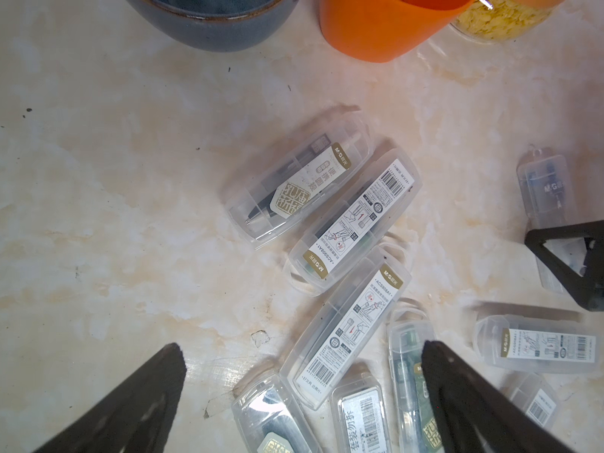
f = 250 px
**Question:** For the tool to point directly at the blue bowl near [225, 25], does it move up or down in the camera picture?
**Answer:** For the fingers to point right at the blue bowl, the wrist-cam view says move up.

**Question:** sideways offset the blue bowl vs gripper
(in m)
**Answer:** The side offset from the fingertips to the blue bowl works out to 0.043 m to the left.

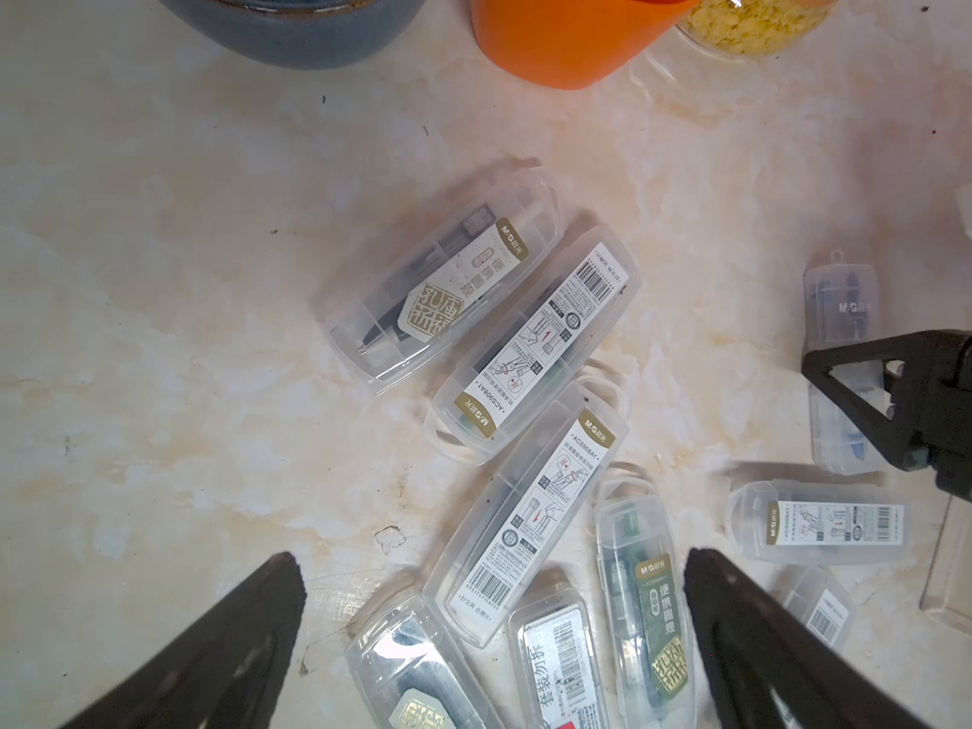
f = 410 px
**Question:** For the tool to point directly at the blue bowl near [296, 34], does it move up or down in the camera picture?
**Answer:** For the fingers to point right at the blue bowl, the wrist-cam view says move up.

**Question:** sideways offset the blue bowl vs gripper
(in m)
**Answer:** The side offset from the fingertips to the blue bowl works out to 0.069 m to the left.

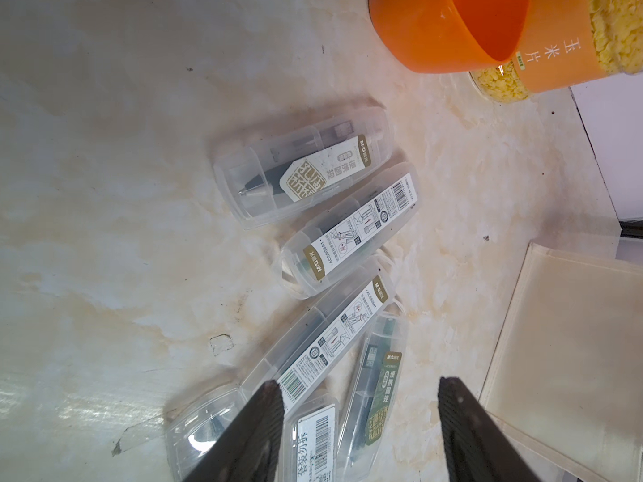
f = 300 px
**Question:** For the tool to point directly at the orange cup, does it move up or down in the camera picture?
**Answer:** For the fingers to point right at the orange cup, the wrist-cam view says move up.

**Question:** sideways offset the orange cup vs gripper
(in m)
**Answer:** The side offset from the fingertips to the orange cup works out to 0.055 m to the right.

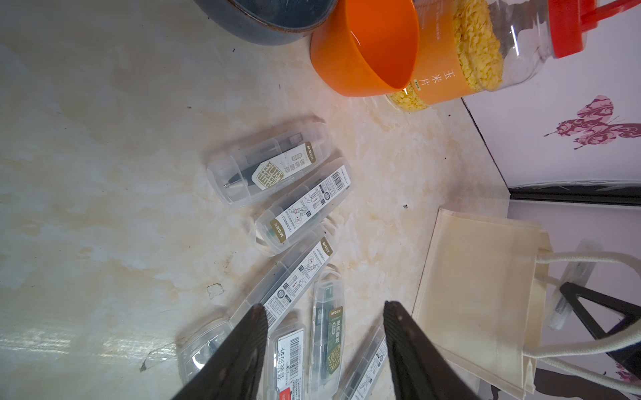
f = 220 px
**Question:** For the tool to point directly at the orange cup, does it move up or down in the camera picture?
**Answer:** For the fingers to point right at the orange cup, the wrist-cam view says move up.

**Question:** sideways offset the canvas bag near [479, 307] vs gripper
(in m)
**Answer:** The side offset from the fingertips to the canvas bag works out to 0.239 m to the right.

